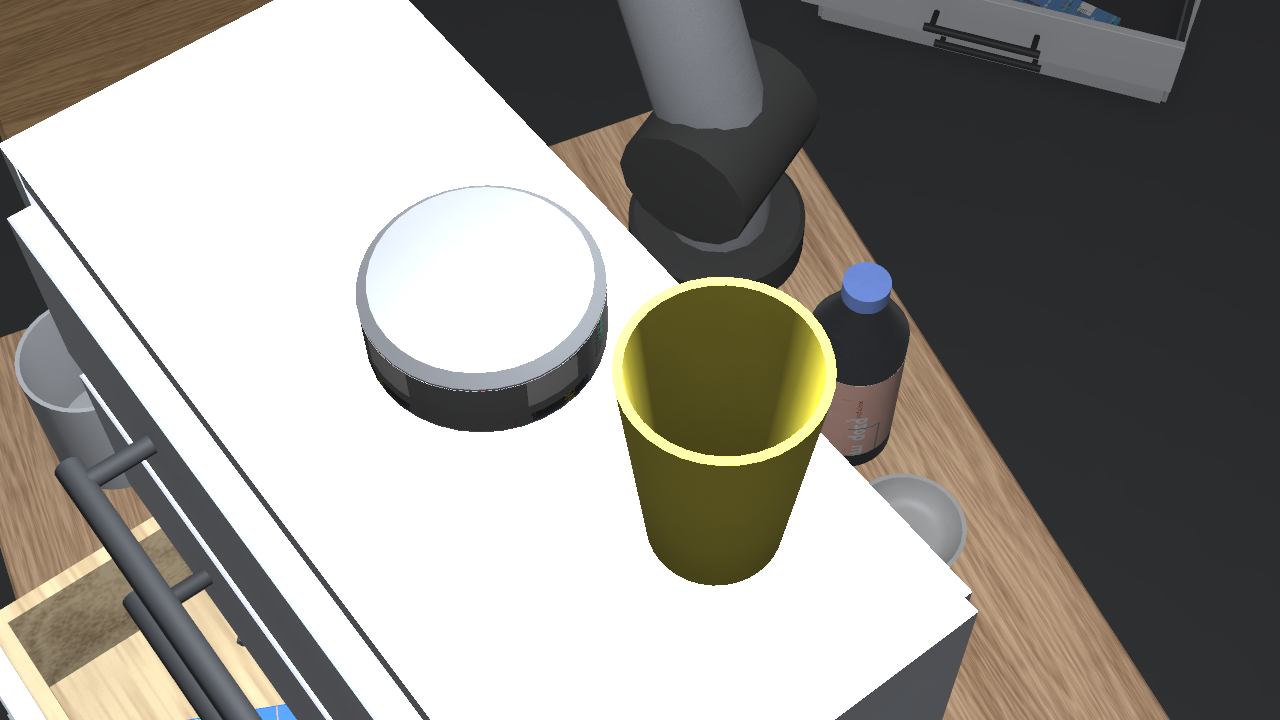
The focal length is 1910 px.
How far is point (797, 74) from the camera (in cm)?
128.2
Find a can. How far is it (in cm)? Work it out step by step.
Pixel: (483, 308)
Endpoints: (359, 317), (607, 300)
Size in pixels = √((607 − 359)² + (317 − 300)²) = 249 px
Physical size ≈ 8.3 cm
Depth = focal length × physical size ÷ size in pixels = 1910 × 8.3 ÷ 249 = 63.7 cm
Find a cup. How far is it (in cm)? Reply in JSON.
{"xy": [721, 402], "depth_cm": 61.1}
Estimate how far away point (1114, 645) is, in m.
1.218
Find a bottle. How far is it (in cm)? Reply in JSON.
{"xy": [863, 361], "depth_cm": 118.8}
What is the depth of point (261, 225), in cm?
69.8
